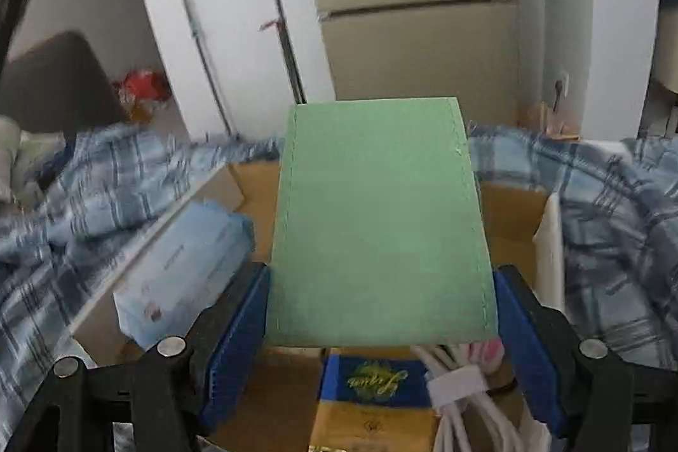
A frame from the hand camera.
**Question:** The light blue tissue pack would fall on which page of a book spread, left or right, if the image is printed mirrored?
**Answer:** right

**Question:** To push the light blue tissue pack off the farther of the photo's left and right edges, which side of it do I poke, left or right?
**Answer:** left

